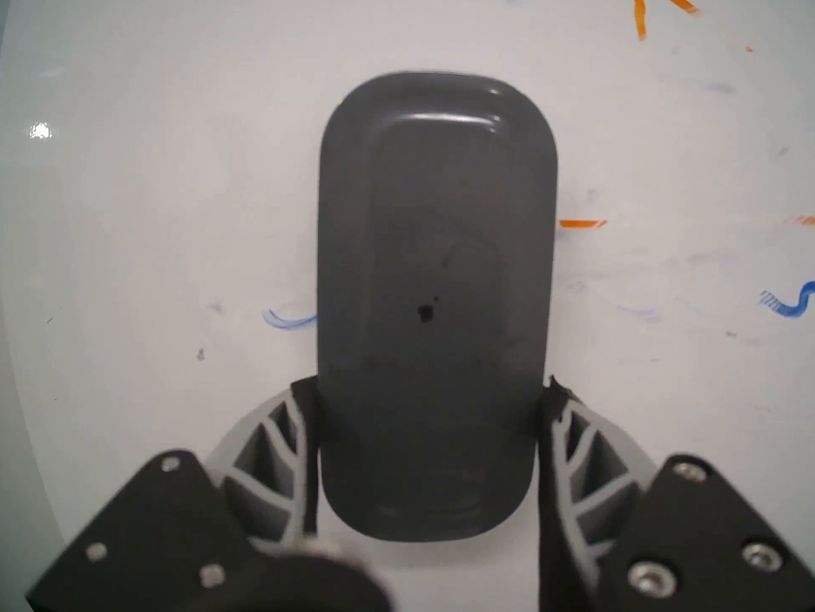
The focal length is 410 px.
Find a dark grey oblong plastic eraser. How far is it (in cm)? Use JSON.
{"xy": [437, 164], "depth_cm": 9.7}
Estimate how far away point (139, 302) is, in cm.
13.8
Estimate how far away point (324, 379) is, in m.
0.105
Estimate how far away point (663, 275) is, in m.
0.119
